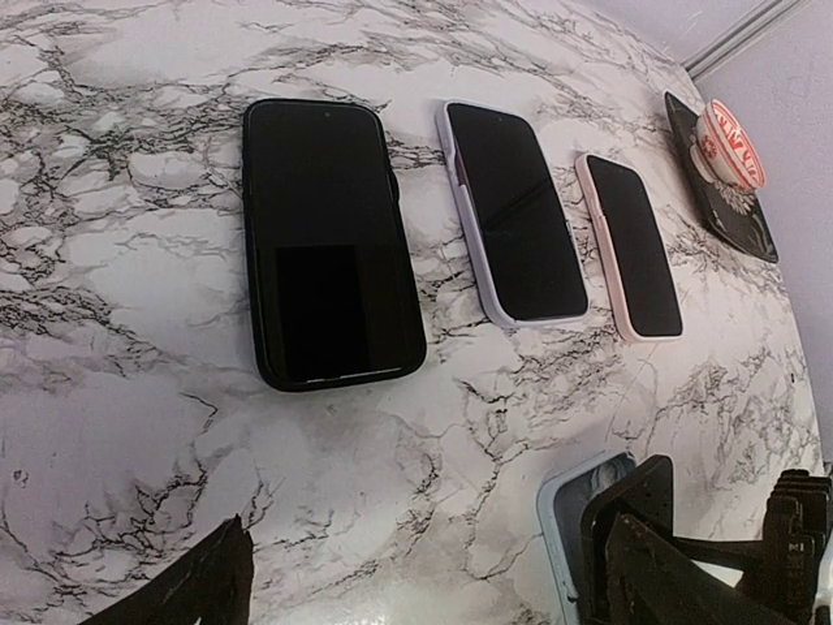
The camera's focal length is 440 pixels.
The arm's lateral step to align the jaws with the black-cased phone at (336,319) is 3.9 cm to the left.
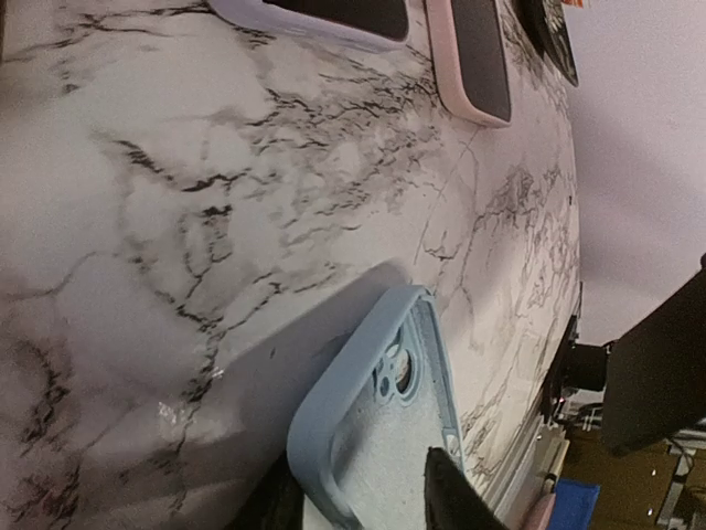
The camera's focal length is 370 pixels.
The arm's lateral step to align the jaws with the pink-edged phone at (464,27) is 4.7 cm to the right.
